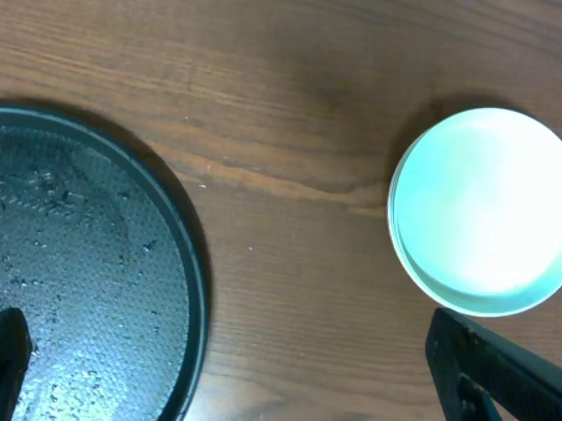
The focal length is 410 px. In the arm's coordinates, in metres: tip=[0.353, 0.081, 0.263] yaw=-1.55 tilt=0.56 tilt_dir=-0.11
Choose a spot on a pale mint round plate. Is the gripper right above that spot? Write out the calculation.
Pale mint round plate: at (490, 210)
Spot straight below the gripper: (199, 273)
Offset right in the image ≈ 0.277 m
Offset up in the image ≈ 0.057 m
Image right, in the arm's axes = (cos(yaw), sin(yaw)) = (cos(-1.55), sin(-1.55)) = (0.021, -1.000)
Image up, in the arm's axes = (-sin(yaw), cos(yaw)) = (1.000, 0.021)
Move = offset right * image right + offset up * image up = 0.277 * (0.021, -1.000) + 0.057 * (1.000, 0.021) = (0.063, -0.276) m
Goal = tip + move = (0.353, 0.081) + (0.063, -0.276) = (0.416, -0.195) m
Length of the move = sqrt(0.063^2 + (-0.276)^2) = 0.283 m
Lined up (within 0.02 m)? 0.283 >= 0.02, so no
